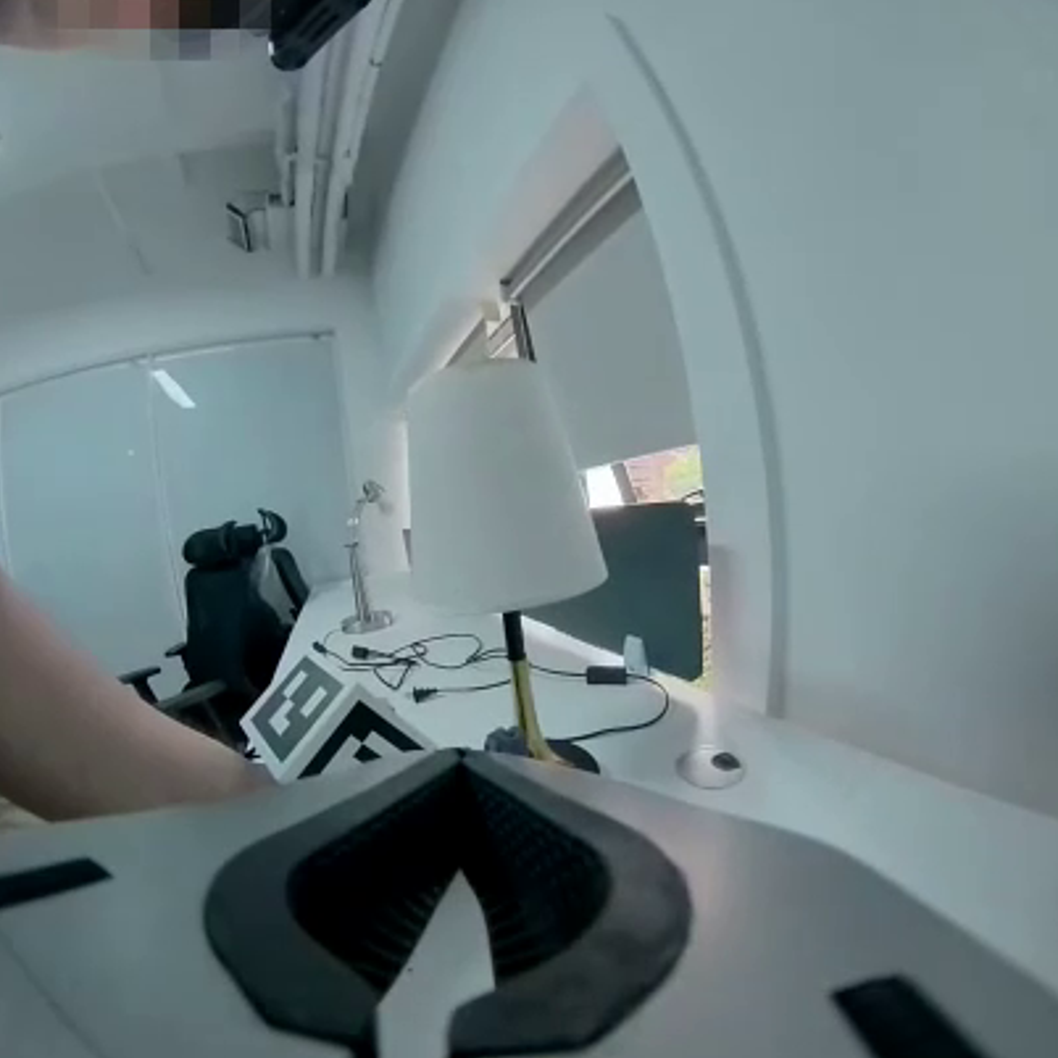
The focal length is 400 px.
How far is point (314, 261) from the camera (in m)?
2.033
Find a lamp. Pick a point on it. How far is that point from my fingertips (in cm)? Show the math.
Where the fingertips would meet: pixel (452, 751), depth ≈ 10.7 cm
Lamp: pixel (496, 501), depth ≈ 25.9 cm
Ahead = object depth - fingertip depth = 25.9 - 10.7 = 15.2 cm
Right of the fingertips ≈ 1.9 cm
Down from the fingertips ≈ -9.4 cm
Total distance = √(ahead² + right² + down²) = √(15.2² + 1.9² + (-9.4)²) = 18.0 cm
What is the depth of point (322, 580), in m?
2.328
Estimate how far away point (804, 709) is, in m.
0.415
